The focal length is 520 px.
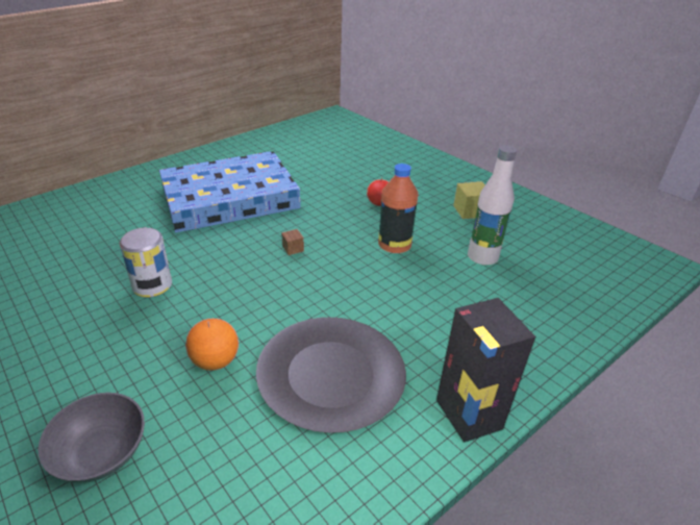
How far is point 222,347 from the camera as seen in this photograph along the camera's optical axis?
76.7 cm

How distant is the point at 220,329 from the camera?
776 mm

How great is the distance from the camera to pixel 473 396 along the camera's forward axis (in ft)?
2.211

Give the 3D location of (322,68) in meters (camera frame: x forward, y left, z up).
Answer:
(1.614, 0.087, 0.600)

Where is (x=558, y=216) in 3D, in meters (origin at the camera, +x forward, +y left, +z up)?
(1.205, -0.461, 0.103)

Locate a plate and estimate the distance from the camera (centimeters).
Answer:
(330, 374), 80.6 centimeters

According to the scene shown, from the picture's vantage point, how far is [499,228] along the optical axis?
3.288 ft

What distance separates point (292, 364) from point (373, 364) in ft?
0.418

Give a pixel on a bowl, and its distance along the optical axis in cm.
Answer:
(92, 438), 69.4 cm

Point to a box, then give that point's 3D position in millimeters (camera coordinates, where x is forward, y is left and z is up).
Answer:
(482, 368), at (639, -157, -126)

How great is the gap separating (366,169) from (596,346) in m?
0.706

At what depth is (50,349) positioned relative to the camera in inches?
32.41

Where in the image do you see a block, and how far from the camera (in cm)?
[293,242], 103.9 cm

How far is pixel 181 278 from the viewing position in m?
0.982

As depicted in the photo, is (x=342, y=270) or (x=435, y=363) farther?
(x=342, y=270)

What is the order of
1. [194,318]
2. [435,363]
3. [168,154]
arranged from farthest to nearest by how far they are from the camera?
[168,154], [194,318], [435,363]

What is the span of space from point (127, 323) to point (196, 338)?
0.194 m

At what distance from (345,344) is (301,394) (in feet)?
0.404

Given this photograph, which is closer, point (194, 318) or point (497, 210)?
point (194, 318)

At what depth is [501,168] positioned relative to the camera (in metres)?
0.945

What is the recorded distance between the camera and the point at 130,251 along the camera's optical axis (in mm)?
868
